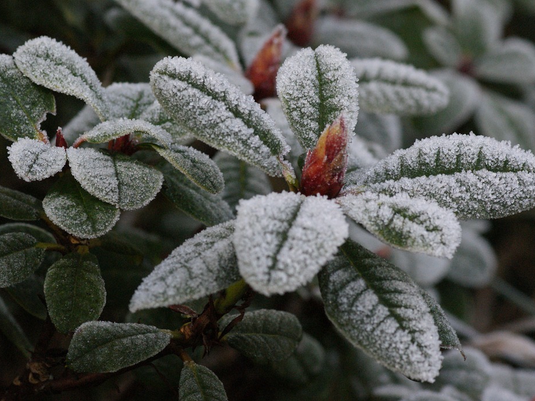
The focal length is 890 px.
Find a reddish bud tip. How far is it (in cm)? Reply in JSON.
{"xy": [326, 162], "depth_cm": 19.4}
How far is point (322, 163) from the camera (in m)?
0.194
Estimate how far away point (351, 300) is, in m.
0.188
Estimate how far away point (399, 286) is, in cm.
19.1
